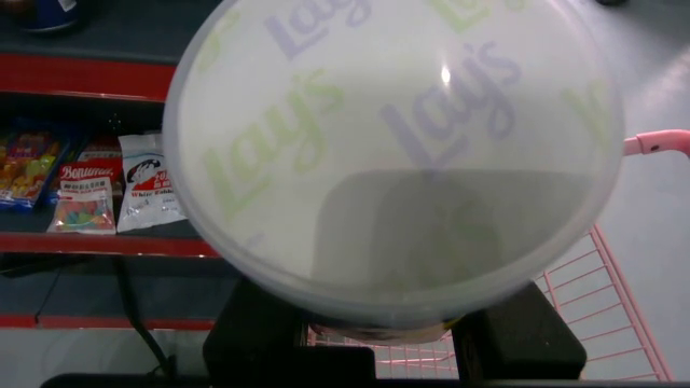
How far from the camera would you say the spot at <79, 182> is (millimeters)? Somewhere near 723 mm.
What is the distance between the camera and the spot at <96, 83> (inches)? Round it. The spot at <96, 83> sits about 15 in away.
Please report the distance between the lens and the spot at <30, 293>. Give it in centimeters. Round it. It's roughly 102 cm from the lens.
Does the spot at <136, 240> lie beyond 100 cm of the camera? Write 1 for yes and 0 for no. 0
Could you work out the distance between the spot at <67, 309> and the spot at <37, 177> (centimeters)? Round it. About 47 cm, straight-line.
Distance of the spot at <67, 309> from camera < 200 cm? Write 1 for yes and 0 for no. 1
